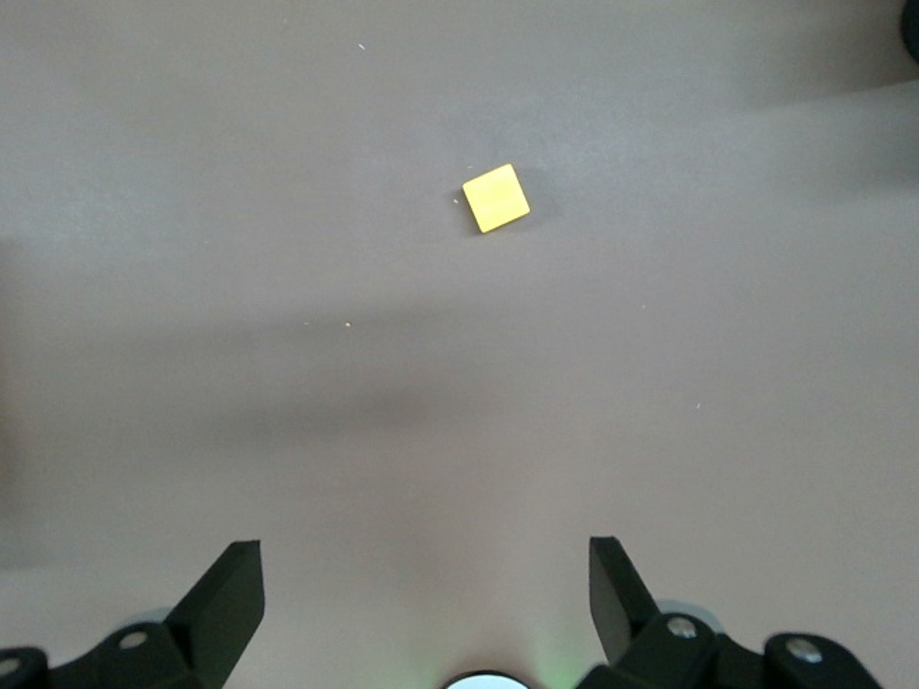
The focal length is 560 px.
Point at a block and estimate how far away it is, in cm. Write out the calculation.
Pixel: (494, 197)
Edges: (470, 210), (521, 187)
Size in pixels = √((521 − 470)² + (210 − 187)²) = 56 px
True size ≈ 5.2 cm
Distance from the camera = focal length × true size / size in pixels = 560 × 5.2 / 56 = 52.0 cm
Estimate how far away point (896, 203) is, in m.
0.55
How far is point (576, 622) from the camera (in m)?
0.67
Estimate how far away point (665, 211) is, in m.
0.56
